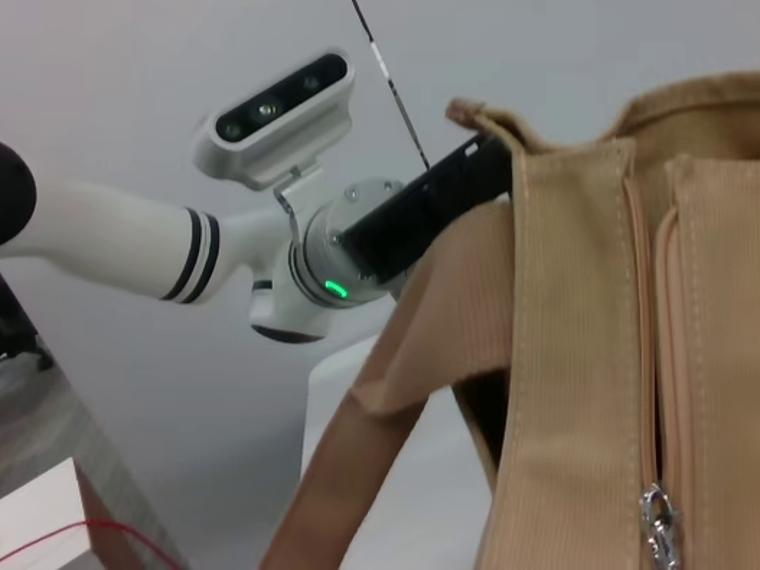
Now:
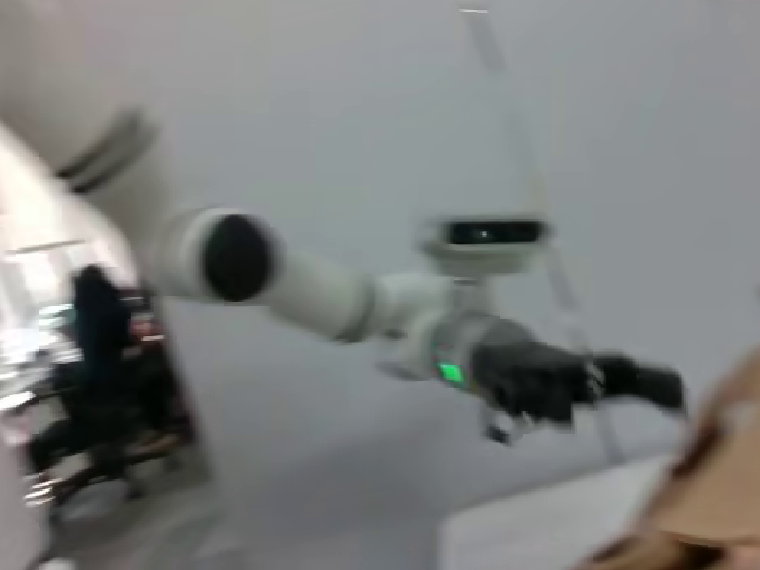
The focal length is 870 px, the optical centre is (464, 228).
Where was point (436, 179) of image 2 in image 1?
[247, 15]
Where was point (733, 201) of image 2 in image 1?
out of view
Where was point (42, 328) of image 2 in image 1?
out of view
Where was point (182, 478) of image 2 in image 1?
hidden
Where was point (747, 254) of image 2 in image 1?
[597, 53]
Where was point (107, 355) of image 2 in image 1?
out of view
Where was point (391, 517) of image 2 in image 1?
[267, 375]
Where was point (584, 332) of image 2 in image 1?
hidden
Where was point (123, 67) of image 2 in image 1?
out of view
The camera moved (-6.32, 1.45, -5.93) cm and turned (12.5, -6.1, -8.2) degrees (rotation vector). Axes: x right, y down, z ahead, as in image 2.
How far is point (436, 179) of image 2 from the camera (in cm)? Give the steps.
Same point in image 1: (247, 15)
Lens distortion: small
Corrected for the turn = (247, 15) rotated by (-12.5, 6.1, 8.2) degrees = (366, 190)
Parallax in x = 366 - 436 = -70 px
Pixels from centre = 366 - 464 = -98 px
Depth = (focal length · move right - pixels from centre · move ahead) / parallax = (870 · (-6.32) - (-98) · (-5.93)) / (-70) = (-5498.4 - 581.14) / (-70) = -6079.54 / (-70) = 86.9 cm
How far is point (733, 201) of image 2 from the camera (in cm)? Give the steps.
Same point in image 1: out of view, so can't triangulate
Depth by eye ≈ 90.8 cm
